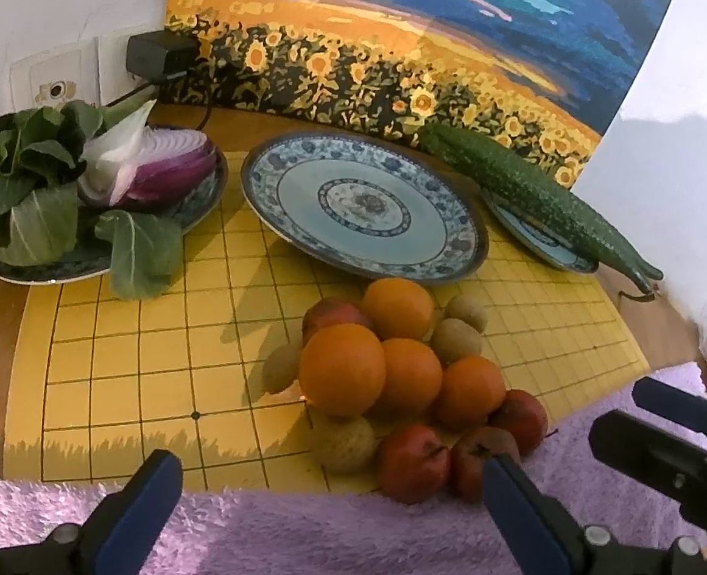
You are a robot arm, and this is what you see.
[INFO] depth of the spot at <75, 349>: 14 centimetres
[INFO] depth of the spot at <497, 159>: 30 centimetres
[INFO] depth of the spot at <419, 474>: 12 centimetres
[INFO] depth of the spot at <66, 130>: 13 centimetres
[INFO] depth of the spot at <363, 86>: 35 centimetres
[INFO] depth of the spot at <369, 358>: 13 centimetres
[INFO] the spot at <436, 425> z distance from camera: 16 centimetres
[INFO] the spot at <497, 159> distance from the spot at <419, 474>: 28 centimetres
